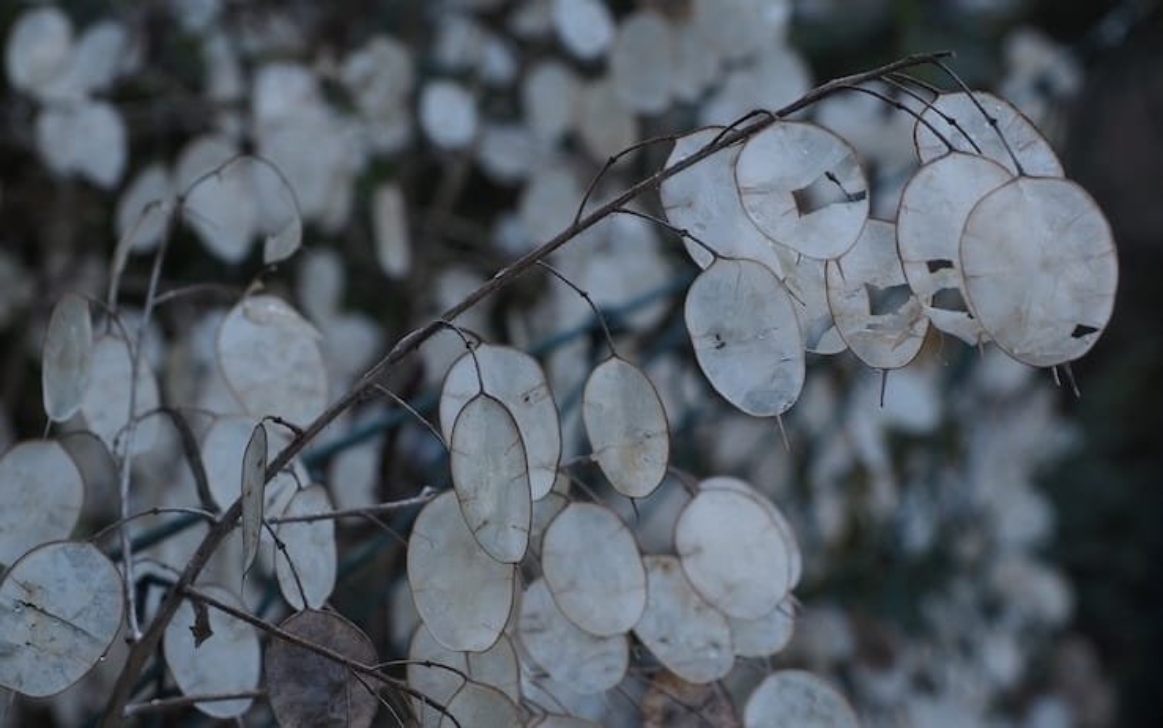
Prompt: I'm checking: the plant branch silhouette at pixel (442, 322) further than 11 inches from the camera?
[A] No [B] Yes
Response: [B]

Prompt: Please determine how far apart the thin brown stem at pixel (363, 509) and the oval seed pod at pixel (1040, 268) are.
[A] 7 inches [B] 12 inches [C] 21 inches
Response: [A]

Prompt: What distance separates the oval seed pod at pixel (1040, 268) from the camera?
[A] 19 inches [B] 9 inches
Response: [A]

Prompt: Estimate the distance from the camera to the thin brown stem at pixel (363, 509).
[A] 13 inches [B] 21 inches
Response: [B]

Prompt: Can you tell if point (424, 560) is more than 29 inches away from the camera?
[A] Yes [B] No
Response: [B]

